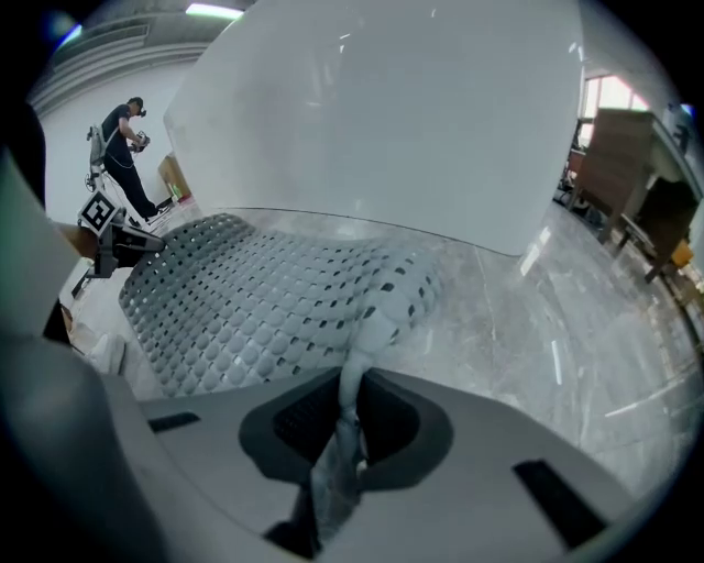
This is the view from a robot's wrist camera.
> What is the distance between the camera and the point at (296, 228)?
approx. 38.0 cm
